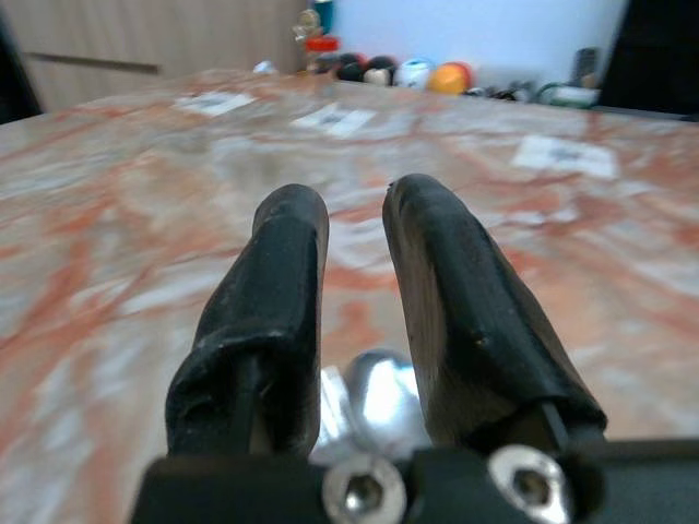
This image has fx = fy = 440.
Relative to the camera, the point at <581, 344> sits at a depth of 0.253 m.
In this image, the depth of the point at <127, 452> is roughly 0.203 m.
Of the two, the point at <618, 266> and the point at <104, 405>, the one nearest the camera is the point at <104, 405>.
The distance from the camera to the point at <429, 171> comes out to 0.457 m.
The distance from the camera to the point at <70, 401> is 0.227 m.
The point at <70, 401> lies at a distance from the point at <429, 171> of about 0.364 m.
